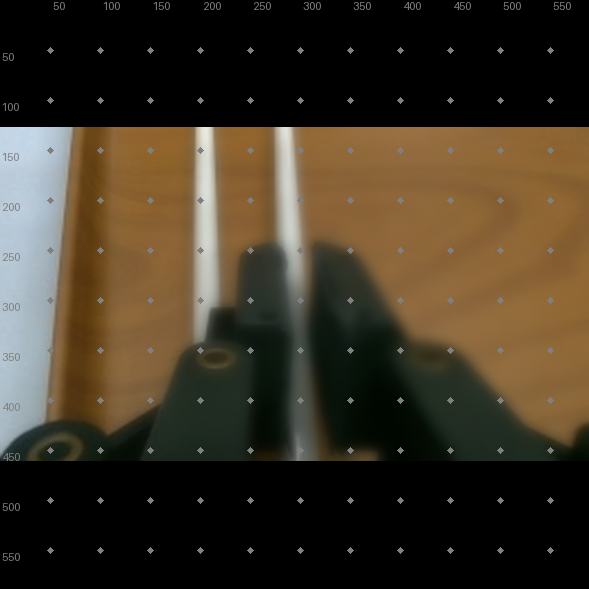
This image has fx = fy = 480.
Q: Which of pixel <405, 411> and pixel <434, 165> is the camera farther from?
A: pixel <434, 165>
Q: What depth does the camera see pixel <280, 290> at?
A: approximately 9 centimeters
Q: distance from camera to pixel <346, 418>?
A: approximately 8 centimeters
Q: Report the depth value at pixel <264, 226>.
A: approximately 12 centimeters
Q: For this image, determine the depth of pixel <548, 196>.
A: approximately 15 centimeters
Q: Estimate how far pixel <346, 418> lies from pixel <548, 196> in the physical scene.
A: approximately 11 centimeters
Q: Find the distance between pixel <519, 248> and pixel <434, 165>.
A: approximately 3 centimeters
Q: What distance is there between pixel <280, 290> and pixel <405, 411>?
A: approximately 3 centimeters
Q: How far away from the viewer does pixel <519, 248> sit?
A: approximately 14 centimeters
